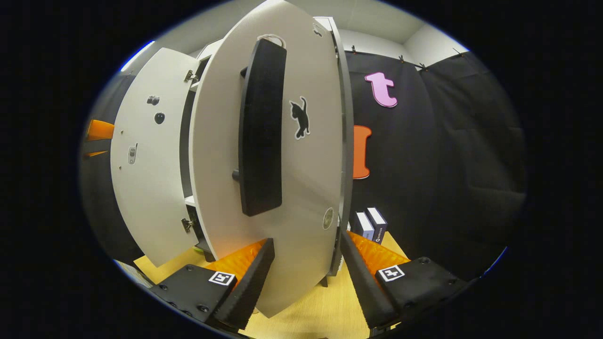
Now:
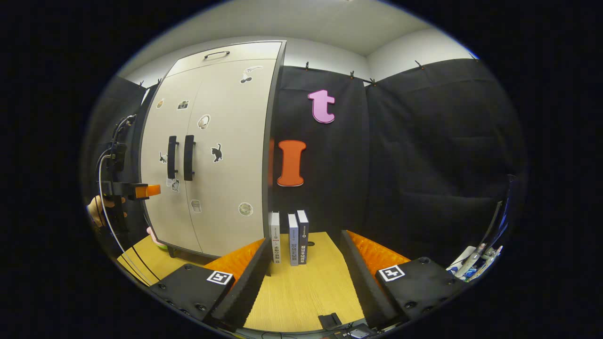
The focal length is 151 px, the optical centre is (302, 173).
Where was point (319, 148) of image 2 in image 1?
[385, 134]
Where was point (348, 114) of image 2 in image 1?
[409, 98]
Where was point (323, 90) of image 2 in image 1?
[379, 72]
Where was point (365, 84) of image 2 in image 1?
[417, 68]
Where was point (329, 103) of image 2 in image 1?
[388, 86]
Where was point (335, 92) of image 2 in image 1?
[391, 75]
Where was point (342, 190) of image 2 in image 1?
[411, 184]
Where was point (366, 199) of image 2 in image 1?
[433, 195]
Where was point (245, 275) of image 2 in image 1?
on the gripper
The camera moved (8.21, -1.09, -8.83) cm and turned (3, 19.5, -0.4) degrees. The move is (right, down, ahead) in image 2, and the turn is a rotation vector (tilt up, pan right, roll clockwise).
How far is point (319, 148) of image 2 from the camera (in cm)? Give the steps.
Same point in image 1: (385, 134)
Lens distortion: too large to triangulate
Depth ≈ 85.0 cm
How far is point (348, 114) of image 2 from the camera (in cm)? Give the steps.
Same point in image 1: (409, 98)
Lens distortion: too large to triangulate
Depth ≈ 87.9 cm
